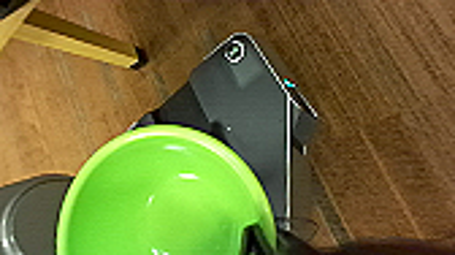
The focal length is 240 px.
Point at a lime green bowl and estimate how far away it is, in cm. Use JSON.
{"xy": [166, 199], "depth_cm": 18.9}
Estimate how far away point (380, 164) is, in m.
0.757
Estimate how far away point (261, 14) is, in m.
0.908
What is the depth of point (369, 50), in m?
0.762
